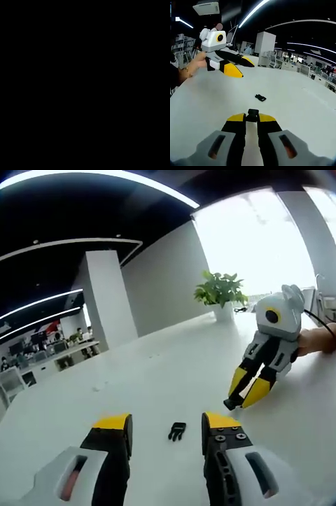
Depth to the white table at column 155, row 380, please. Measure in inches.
Depth: 13.3 inches.
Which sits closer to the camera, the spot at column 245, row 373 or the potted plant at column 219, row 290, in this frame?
That would be the spot at column 245, row 373.
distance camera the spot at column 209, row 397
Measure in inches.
8.9 inches or so.
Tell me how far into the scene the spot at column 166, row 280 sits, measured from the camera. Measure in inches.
I'd say 121.3 inches.
